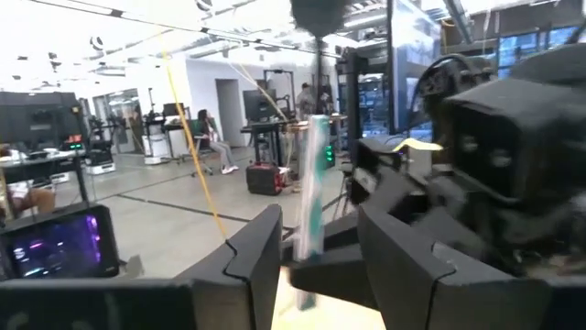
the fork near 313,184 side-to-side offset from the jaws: left 0.2 cm
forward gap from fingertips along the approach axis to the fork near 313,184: 2.5 cm
